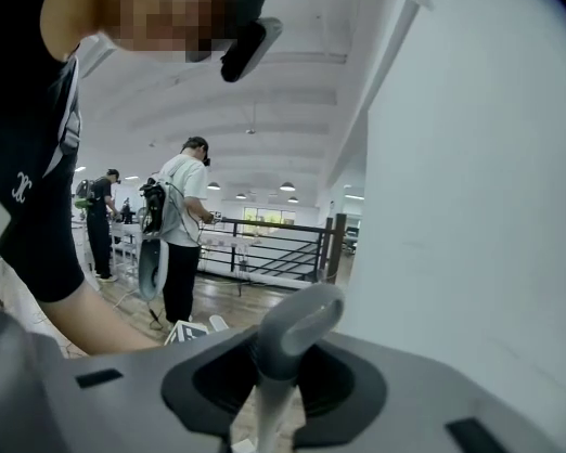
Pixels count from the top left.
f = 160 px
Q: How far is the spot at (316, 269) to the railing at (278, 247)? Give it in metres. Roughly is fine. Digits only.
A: 0.7
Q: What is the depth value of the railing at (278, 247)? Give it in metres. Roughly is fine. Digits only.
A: 2.6
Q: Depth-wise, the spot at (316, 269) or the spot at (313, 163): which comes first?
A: spot at (316, 269)
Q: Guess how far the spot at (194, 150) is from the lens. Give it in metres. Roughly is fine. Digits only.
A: 1.2
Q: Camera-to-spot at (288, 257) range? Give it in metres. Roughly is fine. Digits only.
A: 2.6
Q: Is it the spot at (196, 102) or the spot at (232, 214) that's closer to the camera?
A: spot at (196, 102)
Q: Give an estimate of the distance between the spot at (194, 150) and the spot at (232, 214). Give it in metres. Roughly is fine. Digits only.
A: 4.0
